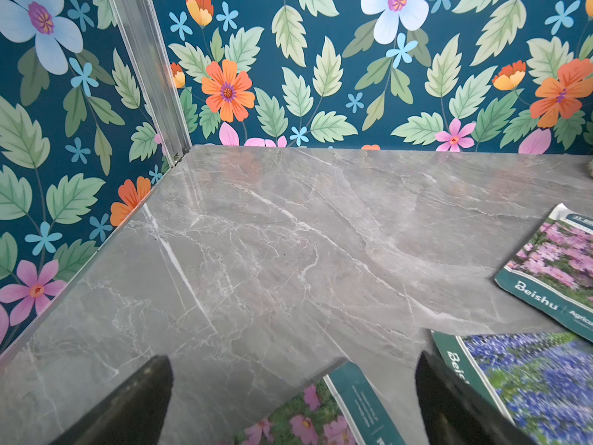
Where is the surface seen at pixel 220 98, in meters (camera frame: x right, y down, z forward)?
(-0.126, -0.193, 0.427)

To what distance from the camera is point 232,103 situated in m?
0.429

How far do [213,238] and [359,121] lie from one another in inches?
11.51

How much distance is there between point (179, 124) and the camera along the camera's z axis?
442mm

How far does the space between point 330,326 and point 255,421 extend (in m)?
0.078

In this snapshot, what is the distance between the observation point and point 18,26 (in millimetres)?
241

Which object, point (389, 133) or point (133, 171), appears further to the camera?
point (389, 133)

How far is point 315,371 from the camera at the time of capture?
179mm

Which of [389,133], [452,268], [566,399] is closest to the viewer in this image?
[566,399]

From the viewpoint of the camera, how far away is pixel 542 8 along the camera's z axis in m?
0.315

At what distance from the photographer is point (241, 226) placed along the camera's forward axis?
0.970ft

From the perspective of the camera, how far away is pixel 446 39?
34.5 centimetres

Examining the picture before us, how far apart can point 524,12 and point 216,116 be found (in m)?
0.450

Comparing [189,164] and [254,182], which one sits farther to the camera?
[189,164]

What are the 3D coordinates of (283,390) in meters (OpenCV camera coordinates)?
(-0.009, 0.106, 0.171)

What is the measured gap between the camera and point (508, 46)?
13.39 inches

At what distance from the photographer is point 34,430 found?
0.528 feet

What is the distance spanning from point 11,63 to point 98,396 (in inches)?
11.29

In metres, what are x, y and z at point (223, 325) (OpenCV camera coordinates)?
(-0.059, 0.078, 0.207)

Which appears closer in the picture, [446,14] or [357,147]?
[446,14]

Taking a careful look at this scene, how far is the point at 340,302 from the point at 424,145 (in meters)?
0.326

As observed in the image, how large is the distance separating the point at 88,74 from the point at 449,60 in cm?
46.9

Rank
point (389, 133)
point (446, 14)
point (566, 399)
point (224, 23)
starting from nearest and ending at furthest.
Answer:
point (566, 399) < point (446, 14) < point (224, 23) < point (389, 133)
